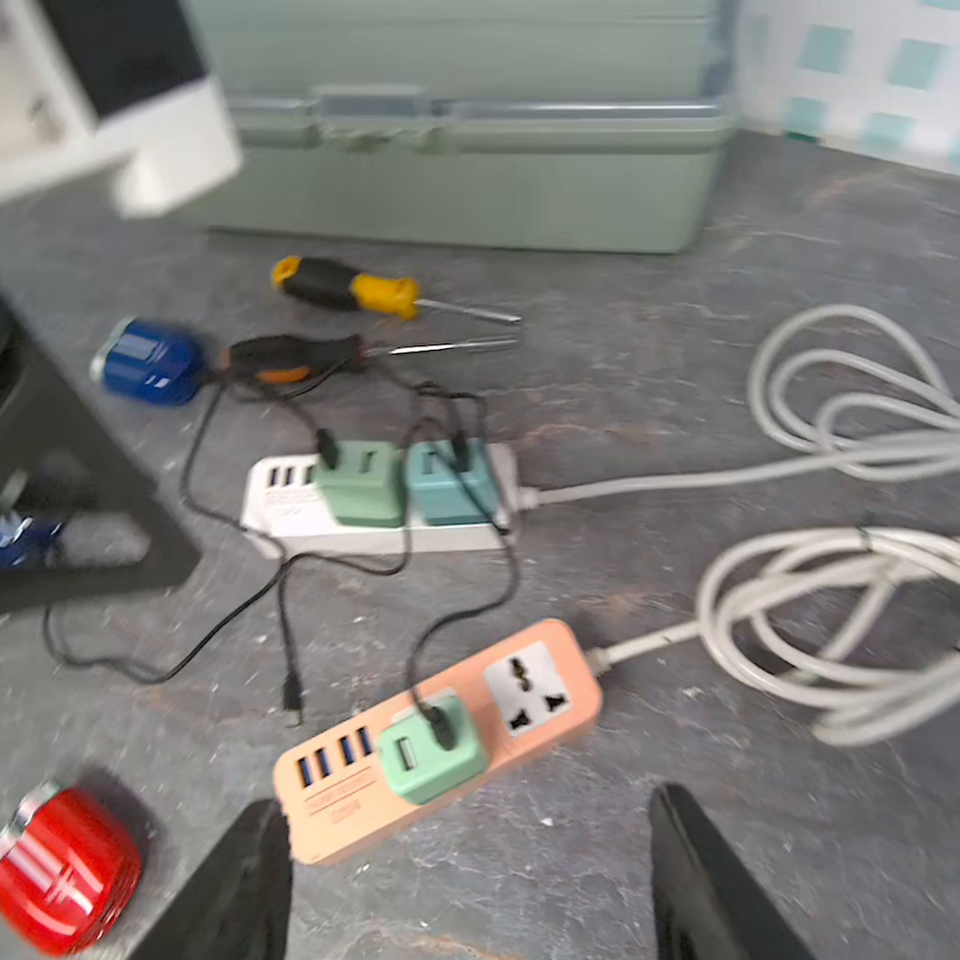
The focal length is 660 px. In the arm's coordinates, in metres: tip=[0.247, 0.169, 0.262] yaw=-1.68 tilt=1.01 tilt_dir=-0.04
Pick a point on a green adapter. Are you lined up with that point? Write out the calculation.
Green adapter: at (427, 771)
Spot straight below the gripper: (525, 893)
Gap right in the image ≈ -0.035 m
Gap up in the image ≈ 0.038 m
Image right, in the arm's axes = (cos(yaw), sin(yaw)) = (cos(-1.68), sin(-1.68)) = (-0.109, -0.994)
Image up, in the arm's axes = (-sin(yaw), cos(yaw)) = (0.994, -0.109)
Move = gap right × image right + gap up × image up = -0.035 × (-0.109, -0.994) + 0.038 × (0.994, -0.109) = (0.042, 0.031) m
New position = tip + move = (0.247, 0.169) + (0.042, 0.031) = (0.289, 0.200) m
Distance to move = √(0.042² + 0.031²) = 0.052 m
Lined up (within 0.02 m)? 0.052 ≥ 0.02, so no
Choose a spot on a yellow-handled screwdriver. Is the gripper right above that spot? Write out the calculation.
Yellow-handled screwdriver: at (315, 279)
Spot straight below the gripper: (525, 893)
Gap right in the image ≈ -0.132 m
Gap up in the image ≈ 0.351 m
Image right, in the arm's axes = (cos(yaw), sin(yaw)) = (cos(-1.68), sin(-1.68)) = (-0.109, -0.994)
Image up, in the arm's axes = (-sin(yaw), cos(yaw)) = (0.994, -0.109)
Move = gap right × image right + gap up × image up = -0.132 × (-0.109, -0.994) + 0.351 × (0.994, -0.109) = (0.363, 0.093) m
New position = tip + move = (0.247, 0.169) + (0.363, 0.093) = (0.610, 0.262) m
Distance to move = √(0.363² + 0.093²) = 0.375 m
Lined up (within 0.02 m)? 0.375 ≥ 0.02, so no
